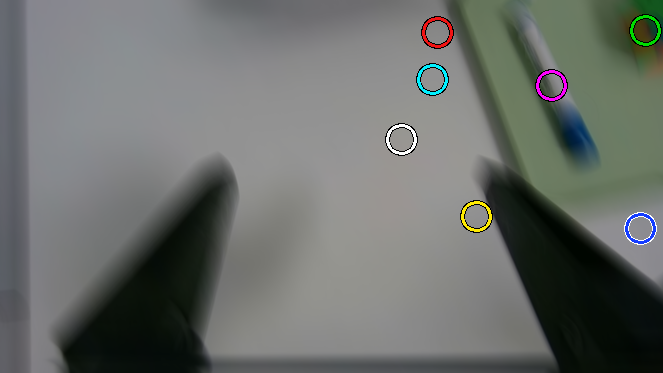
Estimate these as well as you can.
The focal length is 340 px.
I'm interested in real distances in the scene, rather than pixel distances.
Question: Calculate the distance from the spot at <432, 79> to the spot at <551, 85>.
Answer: 4 in

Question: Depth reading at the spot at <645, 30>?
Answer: 11 in

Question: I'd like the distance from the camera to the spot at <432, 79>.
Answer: 12 in

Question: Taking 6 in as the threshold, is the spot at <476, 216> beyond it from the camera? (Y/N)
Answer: Y

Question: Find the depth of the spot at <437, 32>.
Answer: 12 in

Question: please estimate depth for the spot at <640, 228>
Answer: 10 in

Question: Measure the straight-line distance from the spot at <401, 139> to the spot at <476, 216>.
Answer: 4 in

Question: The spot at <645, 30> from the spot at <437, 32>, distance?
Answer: 7 in

